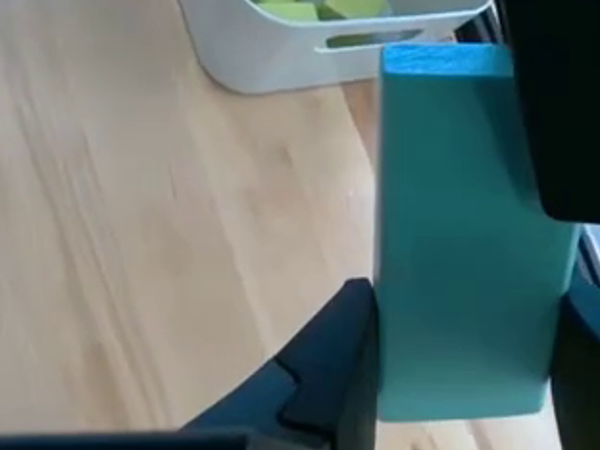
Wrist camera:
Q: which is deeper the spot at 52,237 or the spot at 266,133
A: spot at 266,133
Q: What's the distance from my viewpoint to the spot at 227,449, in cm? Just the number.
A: 4.4
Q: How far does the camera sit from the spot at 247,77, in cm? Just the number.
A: 30.9
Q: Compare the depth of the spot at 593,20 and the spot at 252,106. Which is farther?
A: spot at 252,106
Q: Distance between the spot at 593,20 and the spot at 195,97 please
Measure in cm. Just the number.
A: 27.9
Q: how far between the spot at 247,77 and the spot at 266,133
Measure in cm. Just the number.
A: 3.3
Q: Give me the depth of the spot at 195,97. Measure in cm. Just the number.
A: 32.1
